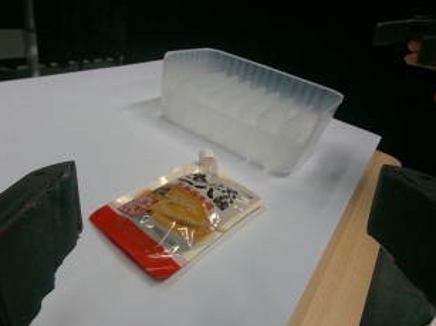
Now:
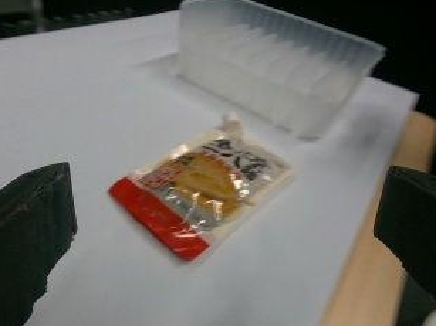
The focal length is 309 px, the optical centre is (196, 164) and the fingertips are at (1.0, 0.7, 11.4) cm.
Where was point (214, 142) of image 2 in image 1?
[190, 175]
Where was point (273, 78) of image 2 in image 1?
[246, 120]
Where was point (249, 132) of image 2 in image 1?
[223, 167]
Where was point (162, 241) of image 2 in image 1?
[137, 263]
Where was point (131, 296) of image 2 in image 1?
[104, 312]
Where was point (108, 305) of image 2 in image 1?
[83, 320]
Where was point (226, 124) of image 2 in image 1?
[202, 159]
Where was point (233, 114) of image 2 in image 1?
[209, 150]
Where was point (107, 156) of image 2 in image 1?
[90, 187]
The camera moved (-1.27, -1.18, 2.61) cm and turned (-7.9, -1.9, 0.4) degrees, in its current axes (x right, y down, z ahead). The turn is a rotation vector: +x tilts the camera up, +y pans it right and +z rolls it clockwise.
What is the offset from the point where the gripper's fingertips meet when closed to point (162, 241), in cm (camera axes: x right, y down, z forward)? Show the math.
Match in image 1: (137, 263)
Lens distortion: small
Corrected for the turn = (137, 263) rotated by (7.9, 1.9, -0.4) degrees = (150, 218)
Shift in y = 218 - 241 = -23 px
Pixels from centre = 218 - 164 = 54 px
Depth = (focal length · move down - pixels from centre · move ahead) / shift = (309 · (-1.18) - 54 · 2.61) / (-23) = (-364.62 - 140.94) / (-23) = -505.56 / (-23) = 22.0 cm
Right of the camera = (x - centre x) · depth / focal length = (162 - 196) · 22.0 / 309 = -2.4 cm
Down from the camera = (y - centre y) · depth / focal length = (241 - 164) · 22.0 / 309 = 5.5 cm
Offset = (right, down, depth) - fingertips = (-2.4, 5.5, 22.0) - (1.0, 0.7, 11.4) = (-3.4, 4.8, 10.6) cm
Between the fingers? no
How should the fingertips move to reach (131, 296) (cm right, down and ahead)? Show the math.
Match in image 1: (104, 312)
Lens distortion: small
Corrected for the turn = (104, 312) rotated by (7.9, 1.9, -0.4) degrees = (120, 262)
Shift in y = 262 - 296 = -34 px
Pixels from centre = 262 - 164 = 98 px
Depth = (focal length · move down - pixels from centre · move ahead) / shift = (309 · (-1.18) - 98 · 2.61) / (-34) = (-364.62 - 255.78) / (-34) = -620.4 / (-34) = 18.2 cm
Right of the camera = (x - centre x) · depth / focal length = (131 - 196) · 18.2 / 309 = -3.8 cm
Down from the camera = (y - centre y) · depth / focal length = (296 - 164) · 18.2 / 309 = 7.8 cm
Offset = (right, down, depth) - fingertips = (-3.8, 7.8, 18.2) - (1.0, 0.7, 11.4) = (-4.8, 7.1, 6.8) cm
Between the fingers? no
